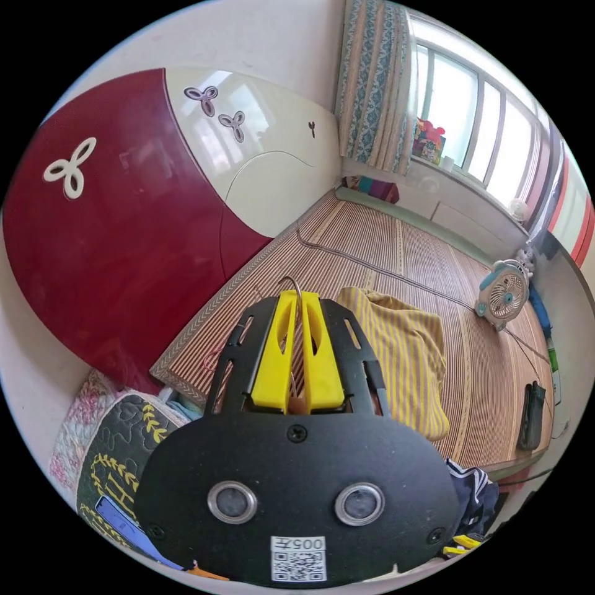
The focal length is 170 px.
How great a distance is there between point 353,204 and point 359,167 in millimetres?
574

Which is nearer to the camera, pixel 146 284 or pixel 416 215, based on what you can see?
pixel 146 284

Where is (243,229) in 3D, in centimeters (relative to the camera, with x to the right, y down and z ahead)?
(-19.3, -24.5, 55.6)

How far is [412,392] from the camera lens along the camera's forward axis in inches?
12.47

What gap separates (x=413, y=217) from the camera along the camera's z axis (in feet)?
4.69

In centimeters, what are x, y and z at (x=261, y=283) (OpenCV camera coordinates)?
(-13.8, -6.3, 62.5)

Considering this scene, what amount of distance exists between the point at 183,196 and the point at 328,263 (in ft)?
2.16

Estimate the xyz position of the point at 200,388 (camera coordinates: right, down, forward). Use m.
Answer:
(-0.276, 0.243, 0.403)

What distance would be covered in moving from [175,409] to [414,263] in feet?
4.31

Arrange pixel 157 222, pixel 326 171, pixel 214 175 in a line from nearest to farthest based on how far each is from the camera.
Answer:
1. pixel 157 222
2. pixel 214 175
3. pixel 326 171

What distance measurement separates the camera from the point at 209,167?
0.35 meters

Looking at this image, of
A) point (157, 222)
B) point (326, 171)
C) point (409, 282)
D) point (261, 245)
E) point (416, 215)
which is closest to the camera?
point (157, 222)

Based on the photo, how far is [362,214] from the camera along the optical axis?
1.26 metres

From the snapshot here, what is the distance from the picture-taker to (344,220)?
1144 millimetres

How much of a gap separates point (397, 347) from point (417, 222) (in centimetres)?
156.7

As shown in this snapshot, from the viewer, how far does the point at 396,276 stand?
2.715 ft

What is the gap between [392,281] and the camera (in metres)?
0.80

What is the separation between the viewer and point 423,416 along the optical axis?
10.71 inches

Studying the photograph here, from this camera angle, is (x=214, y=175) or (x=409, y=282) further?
(x=409, y=282)

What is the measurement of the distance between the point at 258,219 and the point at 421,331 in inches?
26.33

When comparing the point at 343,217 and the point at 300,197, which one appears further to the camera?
the point at 343,217

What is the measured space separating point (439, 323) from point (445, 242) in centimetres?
135.1

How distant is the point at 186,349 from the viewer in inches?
16.52
